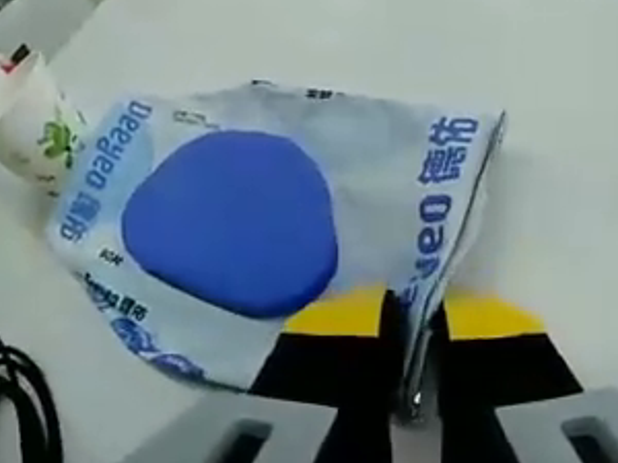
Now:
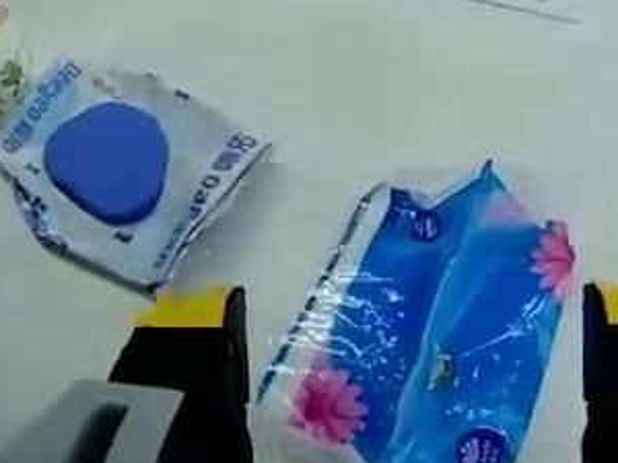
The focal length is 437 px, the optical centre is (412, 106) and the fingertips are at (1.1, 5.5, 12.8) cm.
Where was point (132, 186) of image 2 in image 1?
[286, 250]
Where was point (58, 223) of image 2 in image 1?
[174, 334]
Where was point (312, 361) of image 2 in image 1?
out of view
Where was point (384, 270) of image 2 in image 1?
out of view
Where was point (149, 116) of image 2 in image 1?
[273, 137]
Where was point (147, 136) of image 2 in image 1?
[281, 168]
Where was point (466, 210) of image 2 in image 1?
out of view
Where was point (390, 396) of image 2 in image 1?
out of view
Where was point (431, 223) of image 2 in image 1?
out of view
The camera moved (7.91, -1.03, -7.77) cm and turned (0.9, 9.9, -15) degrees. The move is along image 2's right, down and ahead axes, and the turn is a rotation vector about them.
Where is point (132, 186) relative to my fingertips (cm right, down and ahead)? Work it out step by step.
In image 1: (286, 250)
Lens distortion: too large to triangulate
Depth ≈ 20.6 cm
Right of the camera ≈ -15.7 cm
Down from the camera ≈ 4.5 cm
From the fingertips = (right, down, depth) - fingertips = (-15.7, 4.5, 20.6) - (1.1, 5.5, 12.8) = (-16.8, -1.0, 7.8) cm
Between the fingers? no
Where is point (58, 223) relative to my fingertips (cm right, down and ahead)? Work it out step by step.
In image 1: (174, 334)
Lens distortion: too large to triangulate
Depth ≈ 18.6 cm
Right of the camera ≈ -20.7 cm
Down from the camera ≈ 6.9 cm
From the fingertips = (right, down, depth) - fingertips = (-20.7, 6.9, 18.6) - (1.1, 5.5, 12.8) = (-21.8, 1.4, 5.8) cm
Between the fingers? no
